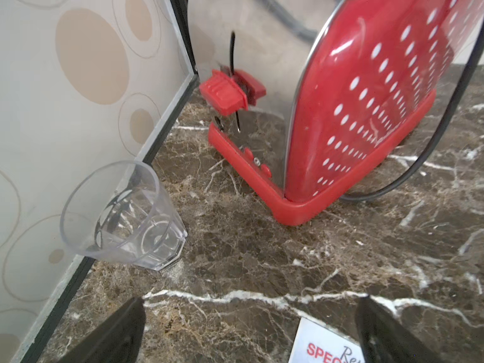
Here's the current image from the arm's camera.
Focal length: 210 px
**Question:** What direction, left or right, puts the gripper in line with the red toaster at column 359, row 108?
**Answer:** Right.

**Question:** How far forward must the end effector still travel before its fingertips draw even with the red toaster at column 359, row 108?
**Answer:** 86 mm.

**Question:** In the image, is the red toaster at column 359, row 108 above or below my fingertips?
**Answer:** Above.

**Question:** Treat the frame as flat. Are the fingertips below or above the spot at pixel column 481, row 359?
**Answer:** Above.

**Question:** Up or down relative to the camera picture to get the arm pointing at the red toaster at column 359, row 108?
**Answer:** Up.

